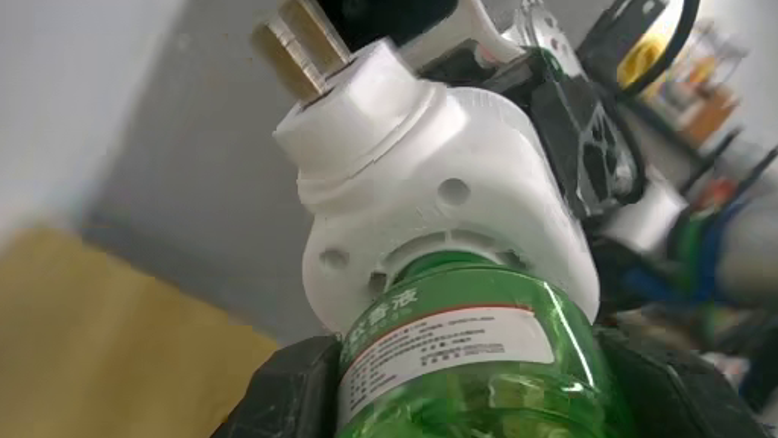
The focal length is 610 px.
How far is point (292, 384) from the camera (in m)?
0.077
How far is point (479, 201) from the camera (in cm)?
10.7
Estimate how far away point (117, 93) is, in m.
0.613
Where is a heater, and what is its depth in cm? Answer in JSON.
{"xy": [432, 180], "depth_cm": 10.2}
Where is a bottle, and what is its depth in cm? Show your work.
Pixel: (468, 394)
Endpoints: (339, 414), (614, 414)
Size in pixels = 614 - 339 = 275 px
True size ≈ 3.4 cm
Distance from the camera = focal length * true size / size in pixels = 610 * 3.4 / 275 = 7.5 cm
